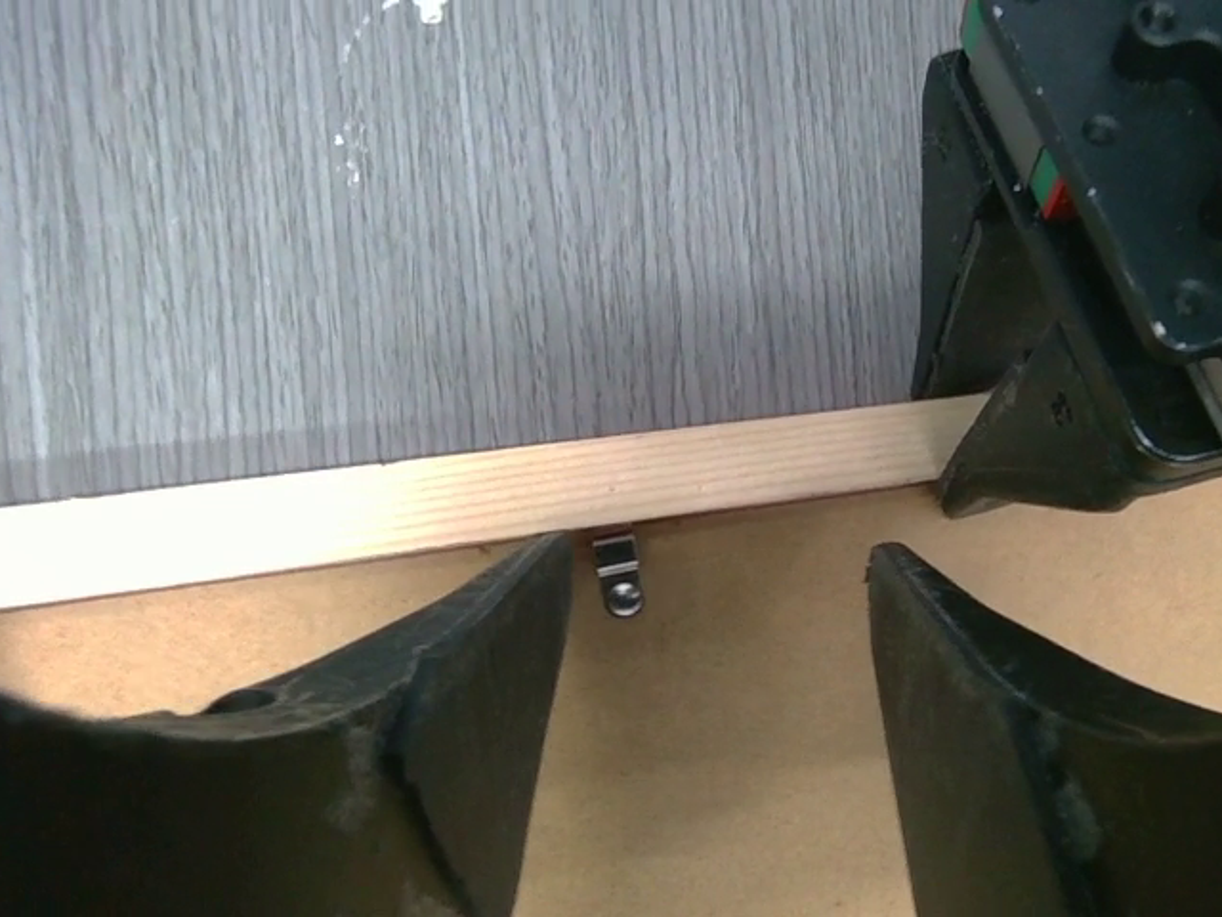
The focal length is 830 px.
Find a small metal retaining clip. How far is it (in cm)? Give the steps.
Pixel: (617, 570)
Opposite edges: (612, 533), (626, 618)
Span in pixels = sqrt((626 - 612)**2 + (618 - 533)**2) = 86 px
Actual span ~ 1.6 cm
Distance from the camera = focal length * actual span / span in pixels = 830 * 1.6 / 86 = 15.4 cm
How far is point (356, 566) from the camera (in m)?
0.15
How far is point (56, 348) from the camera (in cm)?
14.5
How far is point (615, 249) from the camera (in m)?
0.17
